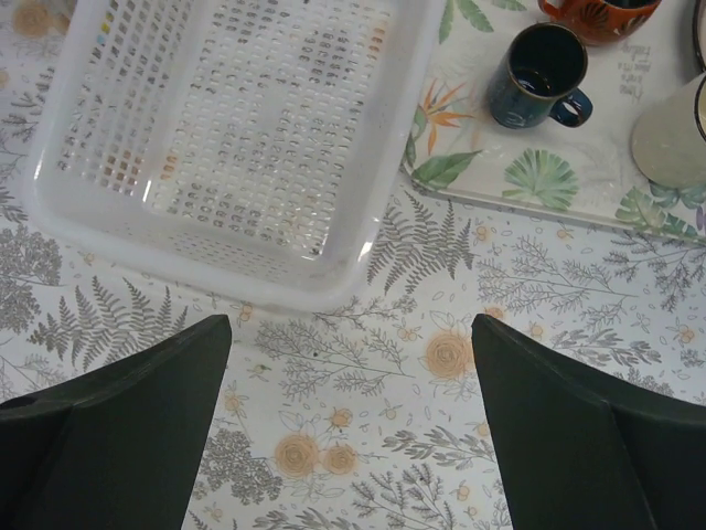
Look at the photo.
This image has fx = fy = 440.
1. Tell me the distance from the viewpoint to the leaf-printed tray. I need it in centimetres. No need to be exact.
42 cm.
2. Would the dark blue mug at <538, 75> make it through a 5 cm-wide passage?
No.
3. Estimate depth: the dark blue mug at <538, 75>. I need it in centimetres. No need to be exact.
37 cm.
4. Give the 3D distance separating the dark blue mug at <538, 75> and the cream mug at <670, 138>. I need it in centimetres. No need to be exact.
12 cm.
